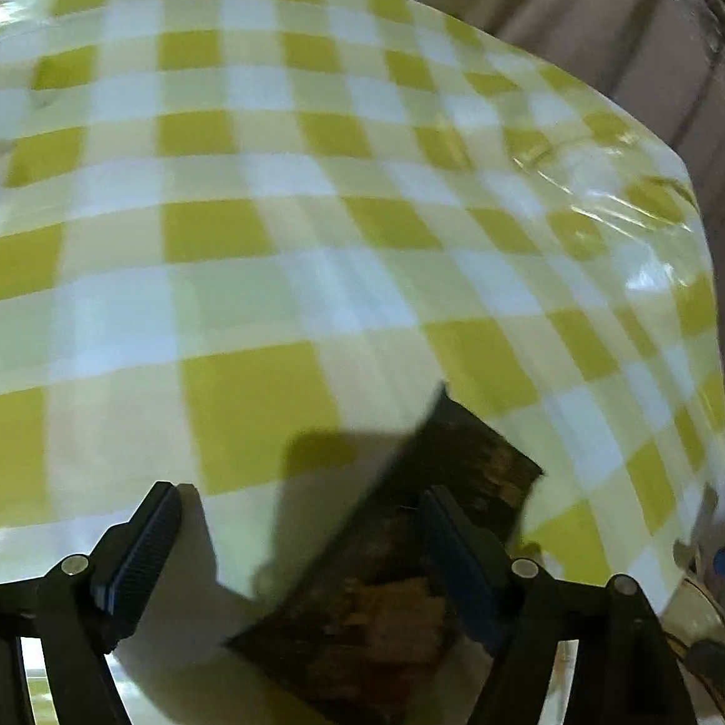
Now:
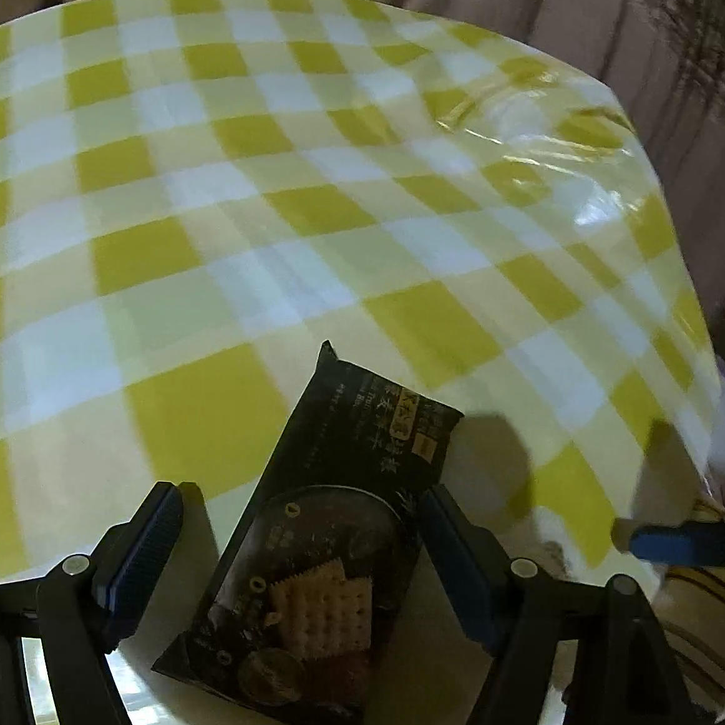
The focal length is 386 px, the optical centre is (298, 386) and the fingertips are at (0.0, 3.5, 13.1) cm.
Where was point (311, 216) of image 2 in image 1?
[382, 228]
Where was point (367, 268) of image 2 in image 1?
[429, 292]
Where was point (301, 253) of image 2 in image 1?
[369, 262]
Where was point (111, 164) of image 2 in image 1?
[193, 133]
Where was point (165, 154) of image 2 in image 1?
[248, 134]
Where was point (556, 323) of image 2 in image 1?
[591, 381]
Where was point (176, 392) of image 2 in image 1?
[232, 375]
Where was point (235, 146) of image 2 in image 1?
[318, 141]
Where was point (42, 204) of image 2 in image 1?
[116, 158]
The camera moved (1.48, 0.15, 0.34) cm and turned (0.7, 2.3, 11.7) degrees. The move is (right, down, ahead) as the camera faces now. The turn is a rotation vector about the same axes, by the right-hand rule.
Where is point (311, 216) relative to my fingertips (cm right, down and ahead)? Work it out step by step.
Same point in image 1: (382, 228)
Lens distortion: too large to triangulate
Depth by eye ≈ 21.5 cm
Right of the camera ≈ 0.7 cm
Down from the camera ≈ -10.1 cm
Offset = (right, down, depth) - fingertips = (0.7, -10.1, 21.5) - (0.0, 3.5, 13.1) = (0.7, -13.6, 8.4) cm
Is that point where the fingertips would close? no
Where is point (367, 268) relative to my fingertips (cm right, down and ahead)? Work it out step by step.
Same point in image 1: (429, 292)
Lens distortion: too large to triangulate
Depth by eye ≈ 19.4 cm
Right of the camera ≈ 3.6 cm
Down from the camera ≈ -6.2 cm
Offset = (right, down, depth) - fingertips = (3.6, -6.2, 19.4) - (0.0, 3.5, 13.1) = (3.6, -9.7, 6.3) cm
Is that point where the fingertips would close? no
